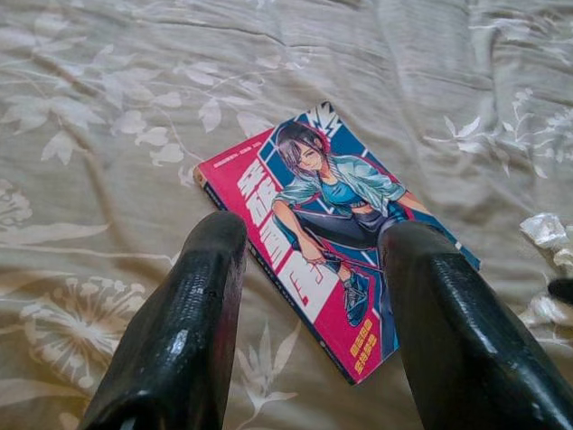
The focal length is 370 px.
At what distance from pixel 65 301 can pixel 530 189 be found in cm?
43.5

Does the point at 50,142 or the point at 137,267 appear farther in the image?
the point at 50,142

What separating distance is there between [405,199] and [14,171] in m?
0.31

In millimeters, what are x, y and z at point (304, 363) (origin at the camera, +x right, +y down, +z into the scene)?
(13, 107, 260)

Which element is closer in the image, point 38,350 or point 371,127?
point 38,350

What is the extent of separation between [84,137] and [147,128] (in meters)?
0.05

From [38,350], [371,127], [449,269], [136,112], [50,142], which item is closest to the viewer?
[449,269]

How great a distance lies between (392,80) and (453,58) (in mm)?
111

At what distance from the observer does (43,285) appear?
236 mm

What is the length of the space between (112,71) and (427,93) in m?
0.33

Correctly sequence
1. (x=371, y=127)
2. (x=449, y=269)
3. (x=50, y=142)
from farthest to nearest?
(x=371, y=127)
(x=50, y=142)
(x=449, y=269)

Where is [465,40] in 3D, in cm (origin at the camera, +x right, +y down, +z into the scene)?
(24.0, -23.4, 47.8)

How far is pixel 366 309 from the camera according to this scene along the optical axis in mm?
268

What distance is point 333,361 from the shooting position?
0.827 feet

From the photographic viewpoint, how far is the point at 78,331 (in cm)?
23.2

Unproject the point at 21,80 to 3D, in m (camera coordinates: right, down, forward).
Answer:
(-0.221, -0.112, 0.301)

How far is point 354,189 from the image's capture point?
31.3 centimetres

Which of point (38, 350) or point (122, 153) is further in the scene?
point (122, 153)

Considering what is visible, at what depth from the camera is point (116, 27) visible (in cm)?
34.9

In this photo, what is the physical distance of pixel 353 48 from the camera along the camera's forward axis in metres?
0.42

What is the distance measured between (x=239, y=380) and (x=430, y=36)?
1.513ft

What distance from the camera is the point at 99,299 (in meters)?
0.24

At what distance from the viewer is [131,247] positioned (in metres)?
0.26
